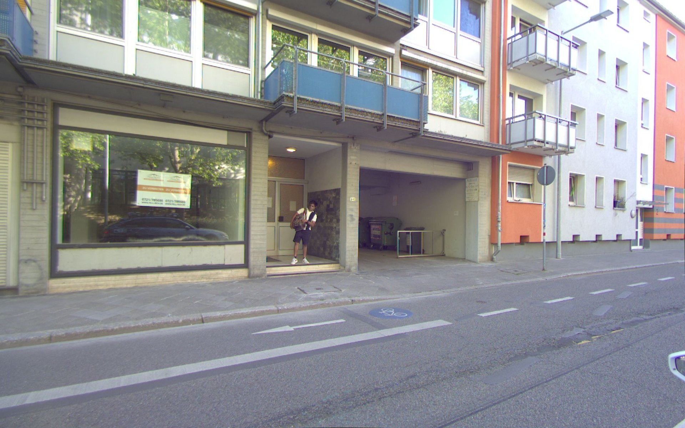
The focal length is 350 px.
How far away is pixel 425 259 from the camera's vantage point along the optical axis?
1154cm

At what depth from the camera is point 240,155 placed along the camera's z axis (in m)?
8.70

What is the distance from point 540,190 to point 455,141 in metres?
5.64

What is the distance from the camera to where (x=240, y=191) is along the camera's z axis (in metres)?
8.71

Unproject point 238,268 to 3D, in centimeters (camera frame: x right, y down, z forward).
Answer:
(-244, 114, 808)

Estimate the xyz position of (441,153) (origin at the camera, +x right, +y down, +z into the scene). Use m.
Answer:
(3.11, -1.94, 11.27)

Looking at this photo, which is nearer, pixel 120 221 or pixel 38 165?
pixel 38 165

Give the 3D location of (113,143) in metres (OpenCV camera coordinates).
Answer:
(-5.27, -1.59, 7.98)

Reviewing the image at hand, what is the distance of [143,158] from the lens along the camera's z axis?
41.3ft

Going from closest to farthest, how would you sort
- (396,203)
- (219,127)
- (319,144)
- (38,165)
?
(38,165), (219,127), (319,144), (396,203)

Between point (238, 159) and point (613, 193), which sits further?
point (613, 193)

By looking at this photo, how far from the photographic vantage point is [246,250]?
8140 millimetres

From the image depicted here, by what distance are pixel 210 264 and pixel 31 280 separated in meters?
3.00

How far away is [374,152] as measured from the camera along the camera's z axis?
34.7 ft

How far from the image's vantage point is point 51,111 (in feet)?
20.8

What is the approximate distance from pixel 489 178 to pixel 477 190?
717 mm

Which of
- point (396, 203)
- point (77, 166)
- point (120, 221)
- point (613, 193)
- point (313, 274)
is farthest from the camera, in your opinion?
point (120, 221)

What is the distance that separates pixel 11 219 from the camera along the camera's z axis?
6.14 metres

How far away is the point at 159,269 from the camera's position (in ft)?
24.0

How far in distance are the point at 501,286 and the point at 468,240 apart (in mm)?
4176

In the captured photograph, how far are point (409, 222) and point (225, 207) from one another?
27.2ft

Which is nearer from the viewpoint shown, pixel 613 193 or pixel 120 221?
pixel 613 193

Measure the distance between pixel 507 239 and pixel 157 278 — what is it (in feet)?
37.0
